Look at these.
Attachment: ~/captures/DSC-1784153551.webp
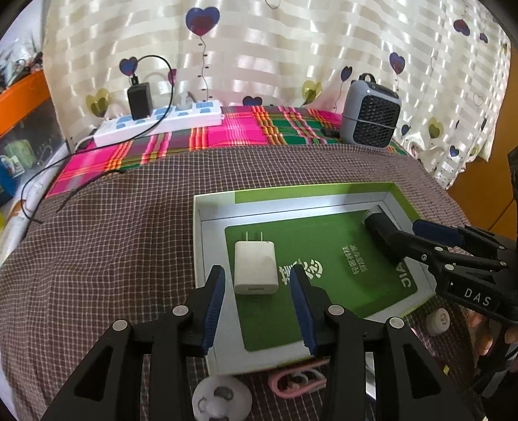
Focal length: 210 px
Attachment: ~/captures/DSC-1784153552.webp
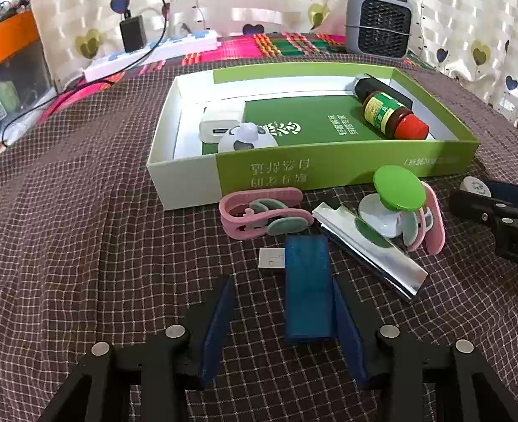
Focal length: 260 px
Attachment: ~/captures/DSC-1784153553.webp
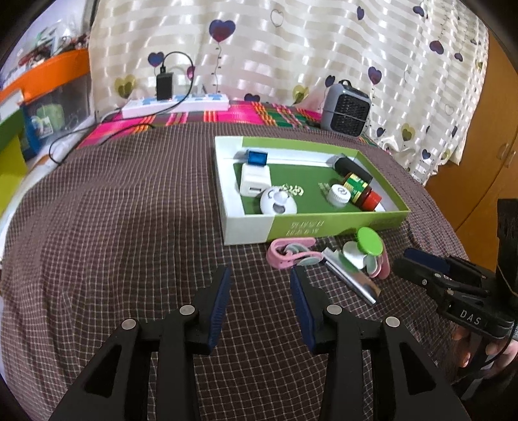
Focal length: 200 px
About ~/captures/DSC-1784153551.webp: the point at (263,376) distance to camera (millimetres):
112
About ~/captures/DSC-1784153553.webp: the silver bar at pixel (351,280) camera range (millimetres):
162
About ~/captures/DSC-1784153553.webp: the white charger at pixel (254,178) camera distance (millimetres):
206
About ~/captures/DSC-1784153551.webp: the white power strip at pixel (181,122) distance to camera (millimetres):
324
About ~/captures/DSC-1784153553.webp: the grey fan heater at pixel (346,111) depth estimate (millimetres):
369
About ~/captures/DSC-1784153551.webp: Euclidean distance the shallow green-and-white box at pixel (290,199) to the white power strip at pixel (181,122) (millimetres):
252
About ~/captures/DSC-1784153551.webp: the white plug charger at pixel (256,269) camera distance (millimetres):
149
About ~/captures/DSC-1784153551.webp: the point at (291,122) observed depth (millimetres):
391
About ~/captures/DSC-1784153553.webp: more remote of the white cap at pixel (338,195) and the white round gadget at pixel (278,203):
white cap
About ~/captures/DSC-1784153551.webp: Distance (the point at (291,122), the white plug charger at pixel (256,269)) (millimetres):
336
